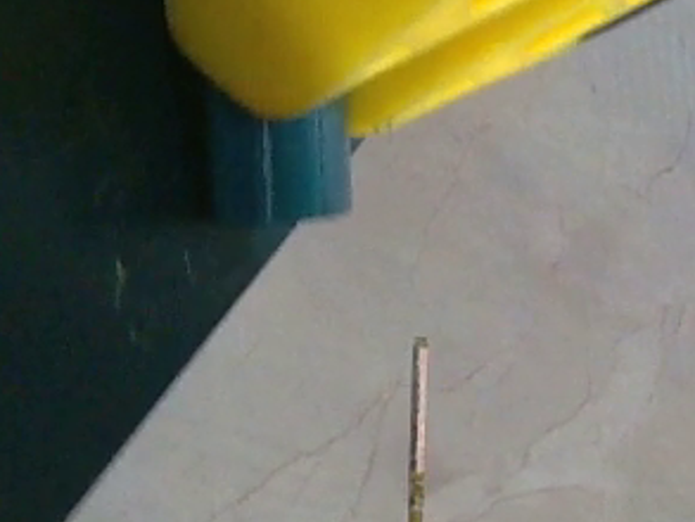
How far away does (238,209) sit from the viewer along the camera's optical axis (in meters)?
0.10

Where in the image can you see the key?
(416,454)

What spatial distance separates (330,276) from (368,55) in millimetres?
162

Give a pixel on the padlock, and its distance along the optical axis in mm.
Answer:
[283,164], 97 mm

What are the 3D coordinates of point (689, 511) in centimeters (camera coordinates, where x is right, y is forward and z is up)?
(9.6, 25.2, -7.0)

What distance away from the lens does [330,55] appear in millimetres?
84

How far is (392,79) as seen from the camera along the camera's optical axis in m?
0.10

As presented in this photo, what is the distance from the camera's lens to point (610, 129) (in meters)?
0.35

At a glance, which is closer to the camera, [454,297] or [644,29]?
[454,297]

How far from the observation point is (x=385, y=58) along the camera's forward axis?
0.277 feet

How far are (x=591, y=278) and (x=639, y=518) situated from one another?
0.263ft

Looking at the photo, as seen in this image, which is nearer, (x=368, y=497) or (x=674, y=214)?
(x=368, y=497)

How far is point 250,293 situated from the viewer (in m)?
0.23

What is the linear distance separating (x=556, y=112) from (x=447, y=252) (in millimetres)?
98

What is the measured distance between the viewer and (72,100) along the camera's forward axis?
0.307 ft

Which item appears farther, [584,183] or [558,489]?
[584,183]

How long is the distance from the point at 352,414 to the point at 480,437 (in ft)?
0.12

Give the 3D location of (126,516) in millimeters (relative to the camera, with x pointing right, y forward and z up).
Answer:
(-43, 183, -50)

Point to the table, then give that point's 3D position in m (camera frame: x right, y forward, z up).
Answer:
(658, 335), at (0.099, 0.290, -0.024)

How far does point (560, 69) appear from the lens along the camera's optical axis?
0.35m
